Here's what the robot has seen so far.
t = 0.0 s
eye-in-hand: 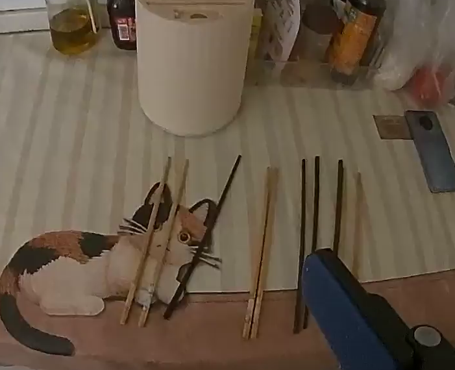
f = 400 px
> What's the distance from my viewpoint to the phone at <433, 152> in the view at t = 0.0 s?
around 0.601 metres
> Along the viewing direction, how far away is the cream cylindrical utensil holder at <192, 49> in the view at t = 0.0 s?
around 0.439 metres
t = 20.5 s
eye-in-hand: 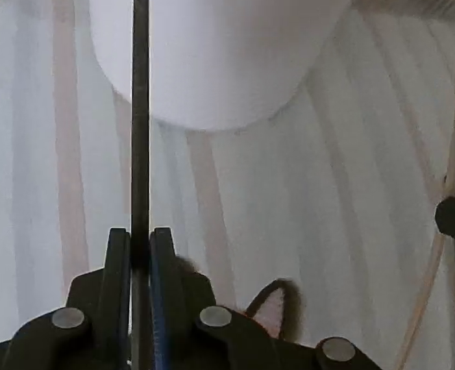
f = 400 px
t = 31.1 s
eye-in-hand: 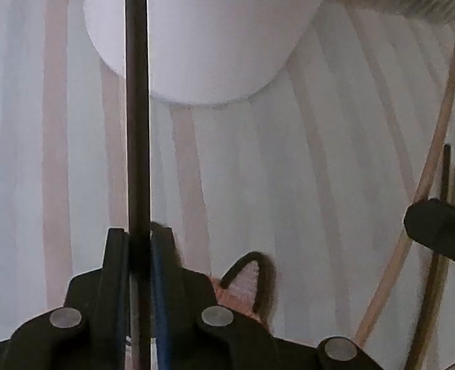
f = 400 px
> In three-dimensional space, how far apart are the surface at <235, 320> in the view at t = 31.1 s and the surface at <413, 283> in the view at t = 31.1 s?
around 0.259 metres
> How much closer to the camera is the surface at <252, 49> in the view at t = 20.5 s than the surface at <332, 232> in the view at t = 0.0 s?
0.331 metres
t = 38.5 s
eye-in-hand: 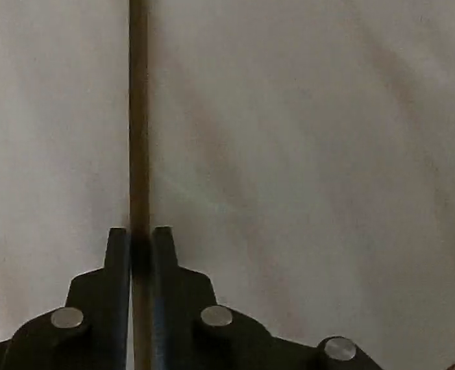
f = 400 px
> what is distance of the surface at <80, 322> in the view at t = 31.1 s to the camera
around 0.076 metres
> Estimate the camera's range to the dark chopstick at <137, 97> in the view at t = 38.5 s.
around 0.139 metres
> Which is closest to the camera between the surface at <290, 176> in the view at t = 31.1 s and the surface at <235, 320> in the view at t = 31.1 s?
the surface at <235, 320> in the view at t = 31.1 s
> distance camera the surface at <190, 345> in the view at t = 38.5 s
around 0.073 metres
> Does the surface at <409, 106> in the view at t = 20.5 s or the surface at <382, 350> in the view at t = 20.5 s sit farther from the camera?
the surface at <409, 106> in the view at t = 20.5 s
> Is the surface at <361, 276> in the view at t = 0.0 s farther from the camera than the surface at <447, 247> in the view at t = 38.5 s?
yes
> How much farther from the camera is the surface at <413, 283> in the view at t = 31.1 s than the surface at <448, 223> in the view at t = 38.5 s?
0.127 metres
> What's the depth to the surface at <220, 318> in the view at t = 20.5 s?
around 0.083 metres
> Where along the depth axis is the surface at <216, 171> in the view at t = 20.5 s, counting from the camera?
around 0.253 metres
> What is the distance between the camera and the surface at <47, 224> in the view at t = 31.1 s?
around 0.217 metres
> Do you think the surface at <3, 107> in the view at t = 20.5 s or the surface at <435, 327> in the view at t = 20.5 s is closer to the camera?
the surface at <3, 107> in the view at t = 20.5 s
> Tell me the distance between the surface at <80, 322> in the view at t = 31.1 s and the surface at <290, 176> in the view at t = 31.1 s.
around 0.216 metres
